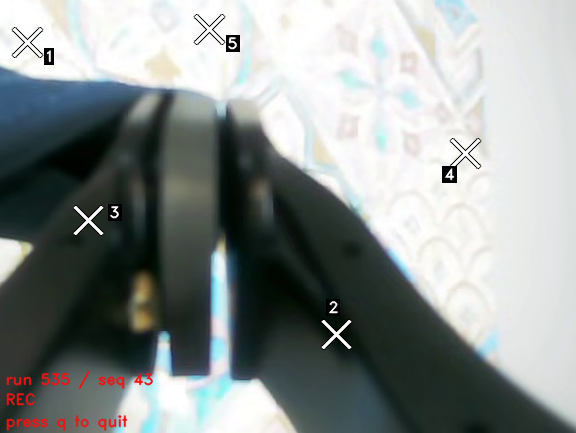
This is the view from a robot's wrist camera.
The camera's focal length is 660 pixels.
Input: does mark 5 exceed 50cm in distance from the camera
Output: no
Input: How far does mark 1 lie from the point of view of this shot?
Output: Mark 1 sits about 23cm away.
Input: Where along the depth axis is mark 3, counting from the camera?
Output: It's about 9cm away.
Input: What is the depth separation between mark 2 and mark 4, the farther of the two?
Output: Looks like 30cm.
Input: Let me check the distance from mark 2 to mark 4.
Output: ~32cm
